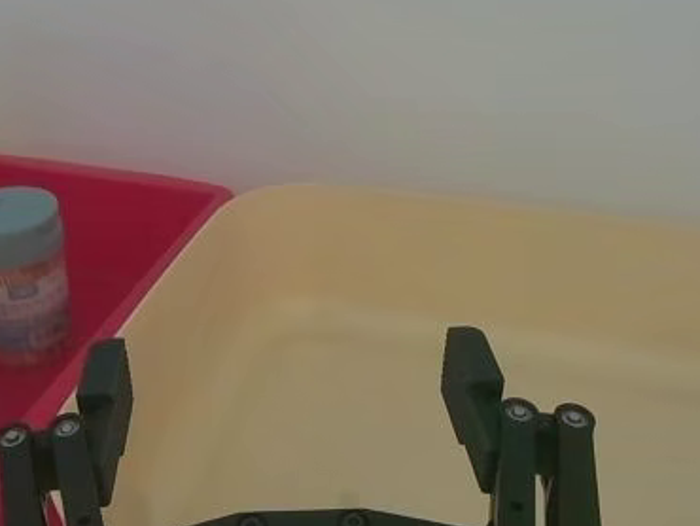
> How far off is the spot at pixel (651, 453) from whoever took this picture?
358 mm
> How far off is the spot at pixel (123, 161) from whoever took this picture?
466 mm
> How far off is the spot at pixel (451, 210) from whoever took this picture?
394 mm
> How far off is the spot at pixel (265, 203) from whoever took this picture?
394 mm
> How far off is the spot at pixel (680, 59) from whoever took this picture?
367 mm
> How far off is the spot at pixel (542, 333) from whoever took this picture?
416 mm
